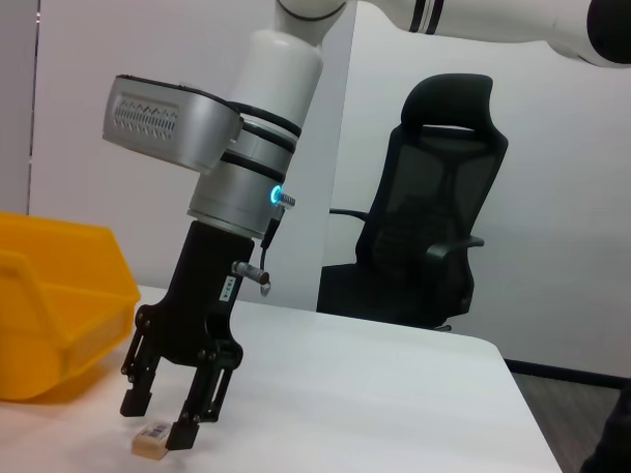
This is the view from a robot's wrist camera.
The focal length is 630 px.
[request] Estimate depth: the eraser.
[reply] 42.2 cm.
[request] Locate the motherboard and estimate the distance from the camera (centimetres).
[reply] Not in this picture.
[request] Give me the depth of point x=40, y=443.
[reply] 42.8 cm.
